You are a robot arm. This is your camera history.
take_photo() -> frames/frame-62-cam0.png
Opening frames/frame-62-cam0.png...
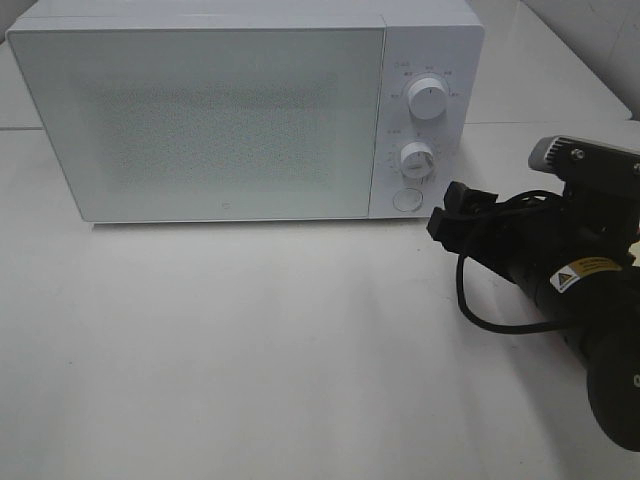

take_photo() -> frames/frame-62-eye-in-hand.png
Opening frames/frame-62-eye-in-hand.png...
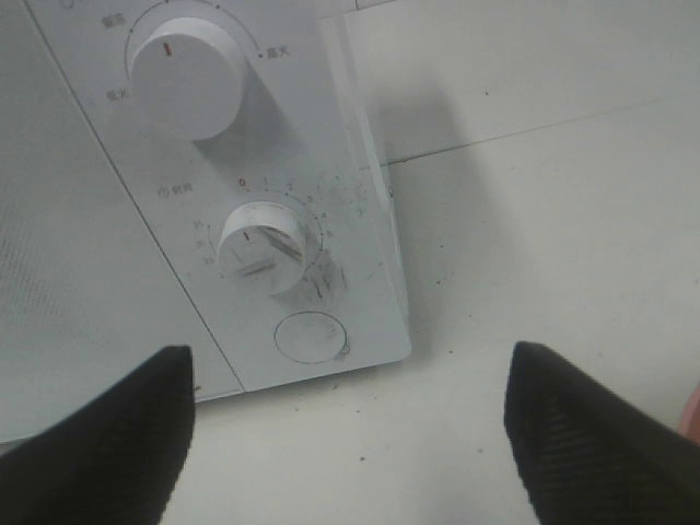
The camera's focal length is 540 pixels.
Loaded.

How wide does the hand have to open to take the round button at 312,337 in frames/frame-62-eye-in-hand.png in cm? About 3.5cm.
